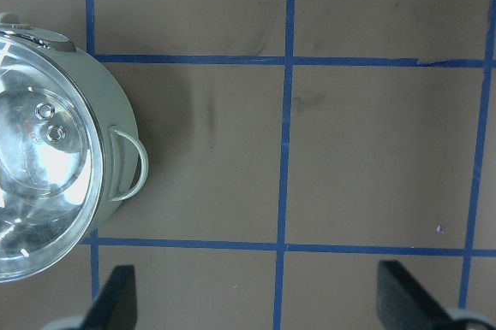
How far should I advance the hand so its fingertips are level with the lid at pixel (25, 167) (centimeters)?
~28.9 centimeters
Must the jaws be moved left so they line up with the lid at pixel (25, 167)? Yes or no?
Yes
